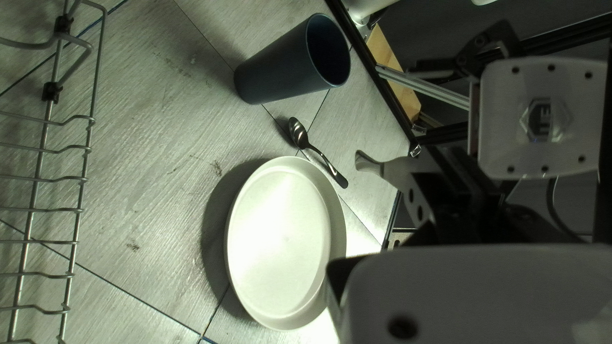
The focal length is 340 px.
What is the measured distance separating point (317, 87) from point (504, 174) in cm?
22.3

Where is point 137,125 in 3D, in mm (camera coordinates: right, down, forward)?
(-186, -52, 385)

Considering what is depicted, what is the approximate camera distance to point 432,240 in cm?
10.8

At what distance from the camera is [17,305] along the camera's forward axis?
11.09 inches

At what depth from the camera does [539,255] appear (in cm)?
7.9

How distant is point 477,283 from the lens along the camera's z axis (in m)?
0.072

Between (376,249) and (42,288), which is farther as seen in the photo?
(376,249)

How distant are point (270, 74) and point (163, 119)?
0.141 m

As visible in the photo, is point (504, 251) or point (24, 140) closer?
point (504, 251)

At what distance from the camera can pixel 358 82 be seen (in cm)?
75.2

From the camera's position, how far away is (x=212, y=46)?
0.476m

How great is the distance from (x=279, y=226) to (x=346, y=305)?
453mm

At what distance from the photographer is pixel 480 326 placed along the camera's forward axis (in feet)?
0.211

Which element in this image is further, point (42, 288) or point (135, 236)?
point (135, 236)

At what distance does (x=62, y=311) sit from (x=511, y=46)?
18.01 inches

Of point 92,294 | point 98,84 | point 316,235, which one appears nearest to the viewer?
point 92,294

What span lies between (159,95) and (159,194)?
11.8cm

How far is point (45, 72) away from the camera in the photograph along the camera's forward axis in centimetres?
32.5

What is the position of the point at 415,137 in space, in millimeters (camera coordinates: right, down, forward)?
(297, -92, 913)

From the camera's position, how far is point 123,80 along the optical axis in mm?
380

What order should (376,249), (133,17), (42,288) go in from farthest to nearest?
(376,249) > (133,17) > (42,288)

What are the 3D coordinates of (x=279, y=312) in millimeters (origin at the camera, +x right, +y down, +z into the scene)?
(-35, 204, 497)

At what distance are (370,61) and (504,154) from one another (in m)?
0.519
